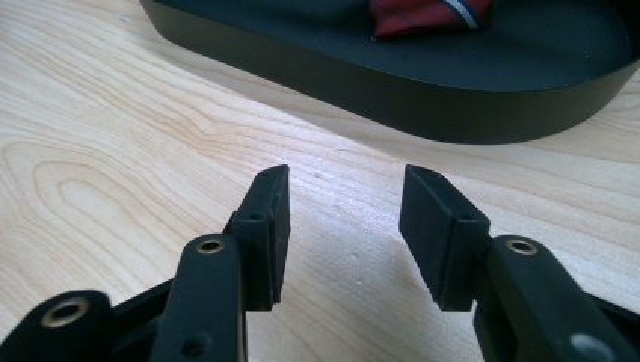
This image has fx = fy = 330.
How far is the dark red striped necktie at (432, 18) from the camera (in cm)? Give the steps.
True size ≈ 5.8 cm
Edges: (373, 18), (489, 18)
Apparent size = 489 − 373 = 116 px
Depth = focal length × true size / apparent size = 330 × 5.8 / 116 = 16.5 cm
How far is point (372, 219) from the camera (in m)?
0.12
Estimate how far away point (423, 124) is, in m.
0.13
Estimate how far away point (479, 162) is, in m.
0.13
